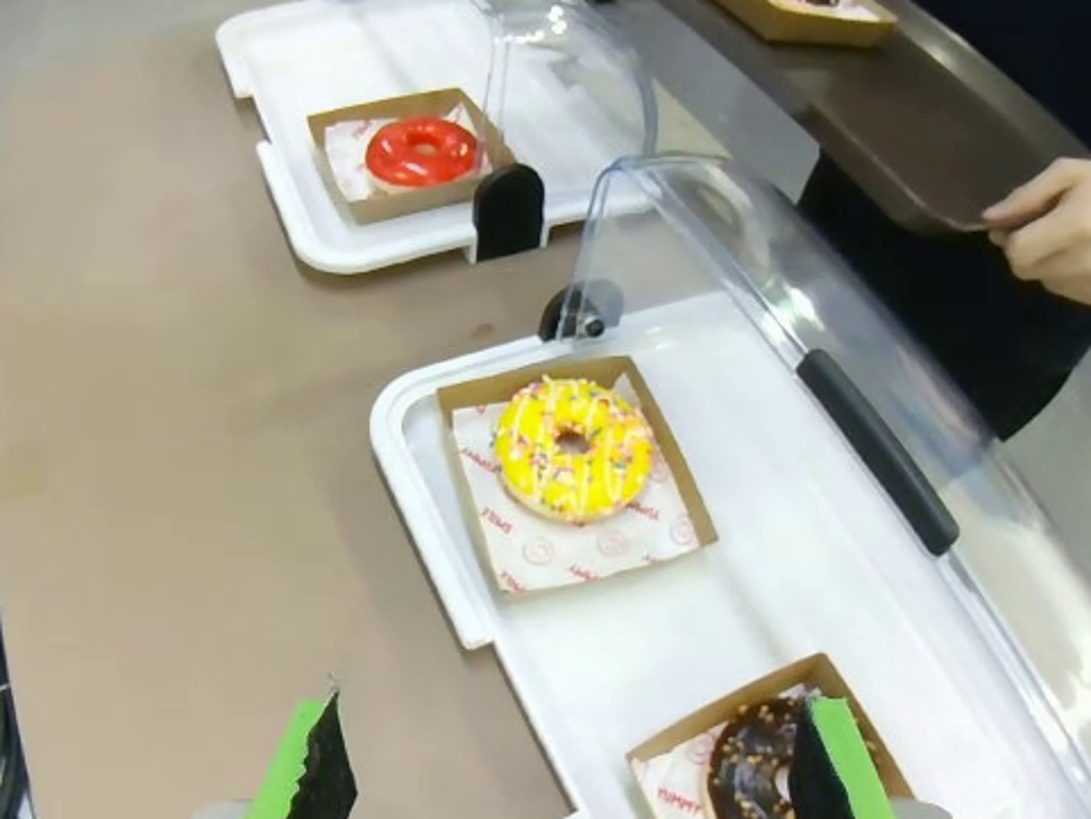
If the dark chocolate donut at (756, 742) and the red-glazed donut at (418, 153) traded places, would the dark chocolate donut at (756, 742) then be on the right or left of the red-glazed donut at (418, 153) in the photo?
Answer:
left
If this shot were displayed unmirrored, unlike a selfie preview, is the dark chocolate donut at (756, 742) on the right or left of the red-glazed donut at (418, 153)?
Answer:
right
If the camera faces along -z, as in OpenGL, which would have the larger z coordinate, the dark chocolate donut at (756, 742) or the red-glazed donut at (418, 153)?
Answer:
the dark chocolate donut
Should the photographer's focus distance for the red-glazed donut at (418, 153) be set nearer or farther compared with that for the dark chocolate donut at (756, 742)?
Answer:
farther
